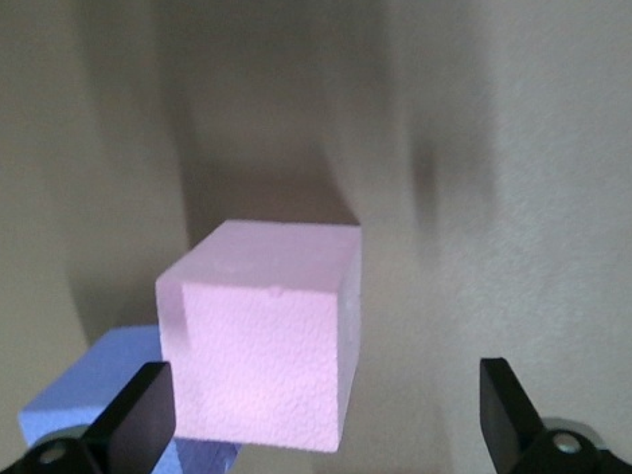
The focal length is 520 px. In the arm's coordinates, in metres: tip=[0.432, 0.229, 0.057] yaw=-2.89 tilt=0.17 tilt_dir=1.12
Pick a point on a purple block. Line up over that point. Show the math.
Purple block: pixel (192, 469)
Spot straight below the gripper: (328, 365)
Offset right in the image ≈ -0.052 m
Offset up in the image ≈ -0.050 m
Image right, in the arm's axes = (cos(yaw), sin(yaw)) = (cos(-2.89), sin(-2.89)) = (-0.969, -0.249)
Image up, in the arm's axes = (-sin(yaw), cos(yaw)) = (0.249, -0.969)
Move = offset right × image right + offset up × image up = -0.052 × (-0.969, -0.249) + (-0.050) × (0.249, -0.969) = (0.038, 0.061) m
Goal = tip + move = (0.432, 0.229) + (0.038, 0.061) = (0.470, 0.290) m
Distance to move = √(0.038² + 0.061²) = 0.072 m
Lined up before the move (within 0.02 m)? 0.072 ≥ 0.02, so no
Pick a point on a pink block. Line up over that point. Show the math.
Pink block: pixel (258, 308)
Spot straight below the gripper: (328, 365)
Offset right in the image ≈ -0.021 m
Offset up in the image ≈ 0.019 m
Image right, in the arm's axes = (cos(yaw), sin(yaw)) = (cos(-2.89), sin(-2.89)) = (-0.969, -0.249)
Image up, in the arm's axes = (-sin(yaw), cos(yaw)) = (0.249, -0.969)
Move = offset right × image right + offset up × image up = -0.021 × (-0.969, -0.249) + 0.019 × (0.249, -0.969) = (0.025, -0.013) m
Goal = tip + move = (0.432, 0.229) + (0.025, -0.013) = (0.457, 0.216) m
Distance to move = √(0.025² + (-0.013)²) = 0.028 m
Lined up before the move (within 0.02 m)? 0.028 ≥ 0.02, so no
